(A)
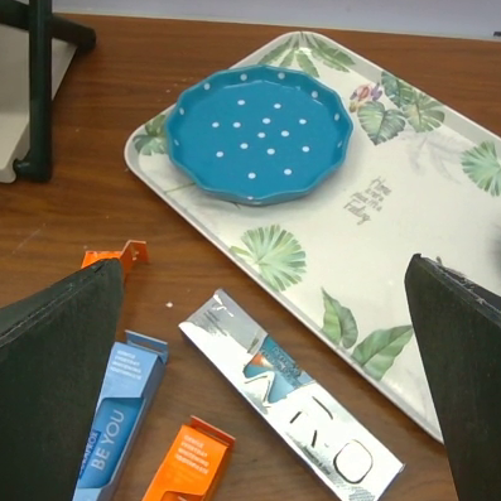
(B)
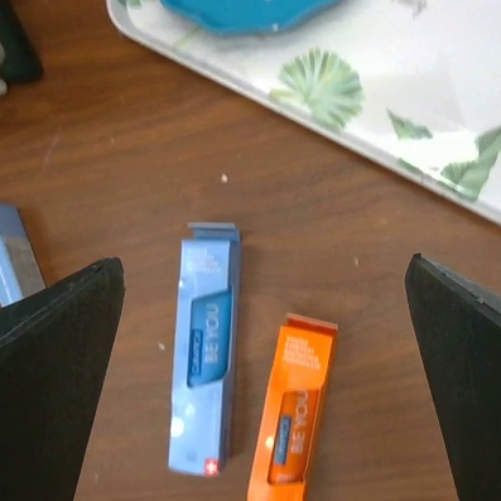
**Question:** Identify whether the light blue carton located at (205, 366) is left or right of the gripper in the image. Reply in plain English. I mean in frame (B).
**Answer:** The light blue carton located at (205, 366) lies to the gripper's left.

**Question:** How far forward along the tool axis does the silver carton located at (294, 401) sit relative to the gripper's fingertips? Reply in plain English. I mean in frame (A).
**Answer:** The axial distance from the jaws to the silver carton located at (294, 401) is 1.5 inches.

